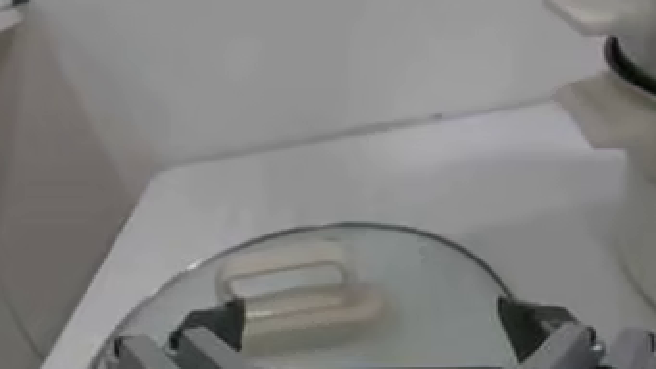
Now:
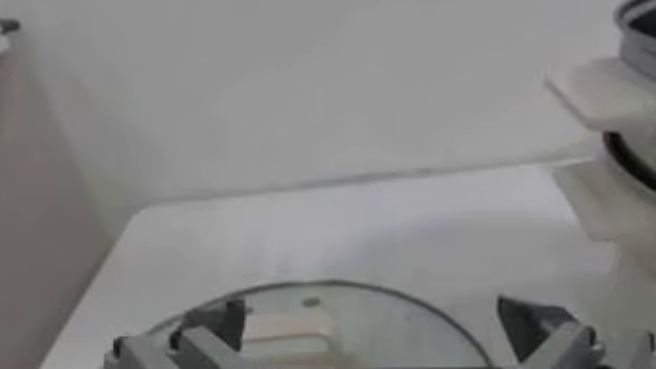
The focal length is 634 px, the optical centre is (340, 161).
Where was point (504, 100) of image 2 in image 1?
[513, 40]
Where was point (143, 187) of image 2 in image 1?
[161, 149]
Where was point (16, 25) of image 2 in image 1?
out of view
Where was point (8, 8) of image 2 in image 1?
out of view
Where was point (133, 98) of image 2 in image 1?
[145, 62]
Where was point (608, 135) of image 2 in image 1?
[609, 48]
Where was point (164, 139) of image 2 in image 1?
[178, 100]
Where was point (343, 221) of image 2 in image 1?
[357, 168]
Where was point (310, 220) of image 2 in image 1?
[325, 169]
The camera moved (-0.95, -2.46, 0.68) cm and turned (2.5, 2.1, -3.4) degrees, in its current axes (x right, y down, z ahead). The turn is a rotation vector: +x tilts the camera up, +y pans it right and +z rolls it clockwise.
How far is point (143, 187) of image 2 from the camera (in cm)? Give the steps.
Same point in image 1: (161, 149)
Lens distortion: small
Corrected for the turn = (161, 149) rotated by (-2.5, -2.1, 3.4) degrees = (136, 165)
Parallax in y = 165 - 187 = -22 px
Pixels from centre = 165 - 161 = 4 px
Depth = (focal length * move down - pixels from centre * move ahead) / parallax = (634 * (-2.46) - 4 * 0.68) / (-22) = (-1559.64 - 2.72) / (-22) = -1562.36 / (-22) = 71.0 cm
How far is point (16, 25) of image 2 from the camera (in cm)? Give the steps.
Same point in image 1: out of view, so can't triangulate
Depth by eye ~ 64.7 cm
